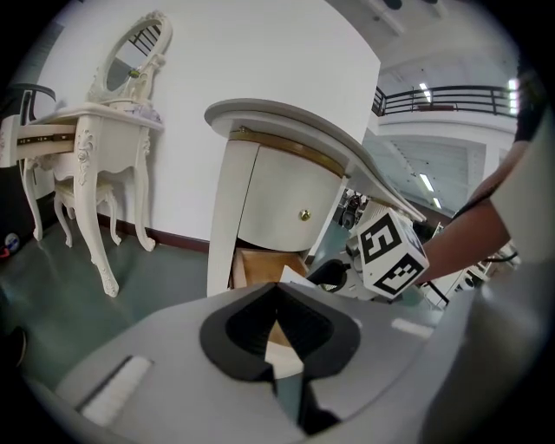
1. Estimate the extra distance from the camera to the spot at 157,218 compared with the spot at 293,140. (Unit: cm)
45.1 centimetres
2. I'd like the distance from the camera to the drawer at 256,264. (Unit: cm)
43.2 centimetres
3. Depth estimate for the spot at 252,167, please. (Unit: cm)
26.4 centimetres
4. distance from camera to the spot at 170,169 (cm)?
59.9 centimetres
5. Which one is closer to the lens, the spot at 395,249 or the spot at 333,231, in this image?
The spot at 395,249
6. If I'm looking through this camera, how far away is the spot at 291,141 (cm)?
23.6 centimetres
7. Judging from the image, how far is the spot at 293,140 from the spot at 291,141 (cm)?
0.4 centimetres
